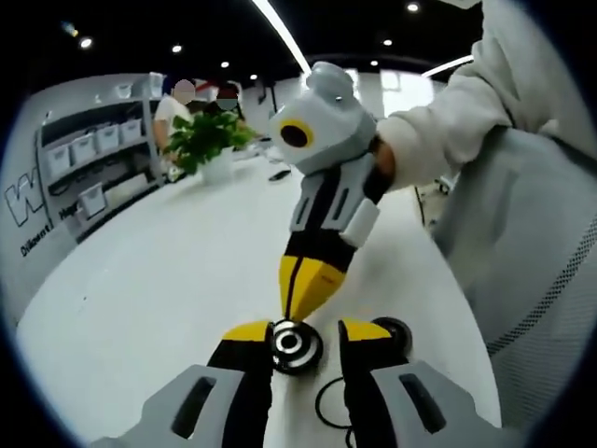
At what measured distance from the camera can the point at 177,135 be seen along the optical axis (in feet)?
1.852

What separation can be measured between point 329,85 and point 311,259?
0.127 metres

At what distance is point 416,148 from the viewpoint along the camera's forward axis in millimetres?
166

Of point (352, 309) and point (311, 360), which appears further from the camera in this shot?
point (352, 309)

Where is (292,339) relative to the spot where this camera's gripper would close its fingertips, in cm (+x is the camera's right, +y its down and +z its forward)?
(-1.2, 2.5, 1.8)

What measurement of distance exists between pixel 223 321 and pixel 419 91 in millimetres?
5786

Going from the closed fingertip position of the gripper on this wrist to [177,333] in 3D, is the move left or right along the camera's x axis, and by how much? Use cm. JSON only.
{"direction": "left", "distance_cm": 13.5}

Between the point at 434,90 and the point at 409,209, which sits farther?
the point at 434,90

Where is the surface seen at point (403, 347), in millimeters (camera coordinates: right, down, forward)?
(72, 85, 111)

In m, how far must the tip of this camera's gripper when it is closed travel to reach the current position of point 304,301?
0.015

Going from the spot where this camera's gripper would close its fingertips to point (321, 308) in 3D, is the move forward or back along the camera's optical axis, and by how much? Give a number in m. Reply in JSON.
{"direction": "forward", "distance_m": 0.063}

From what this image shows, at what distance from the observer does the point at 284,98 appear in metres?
4.029

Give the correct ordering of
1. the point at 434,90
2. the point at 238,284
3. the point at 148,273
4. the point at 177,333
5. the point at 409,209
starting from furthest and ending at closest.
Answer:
1. the point at 434,90
2. the point at 409,209
3. the point at 148,273
4. the point at 238,284
5. the point at 177,333

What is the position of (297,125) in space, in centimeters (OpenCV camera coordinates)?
(-0.5, -7.6, 13.2)

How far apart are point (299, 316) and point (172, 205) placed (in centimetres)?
63.8

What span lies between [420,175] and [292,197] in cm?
30.6

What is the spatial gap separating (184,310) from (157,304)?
51 mm

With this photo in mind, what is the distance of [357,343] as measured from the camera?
0.080 m

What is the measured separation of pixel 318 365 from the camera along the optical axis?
0.128 meters

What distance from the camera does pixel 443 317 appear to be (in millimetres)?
139

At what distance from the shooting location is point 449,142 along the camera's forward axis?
169 mm

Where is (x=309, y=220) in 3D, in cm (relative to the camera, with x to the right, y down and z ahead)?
(0.4, -0.7, 16.1)

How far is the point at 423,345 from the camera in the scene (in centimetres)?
12.2

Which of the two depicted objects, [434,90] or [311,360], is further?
[434,90]

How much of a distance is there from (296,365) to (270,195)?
1.353 feet

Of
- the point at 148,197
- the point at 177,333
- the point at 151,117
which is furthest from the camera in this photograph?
the point at 151,117

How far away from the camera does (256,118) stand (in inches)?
157.97
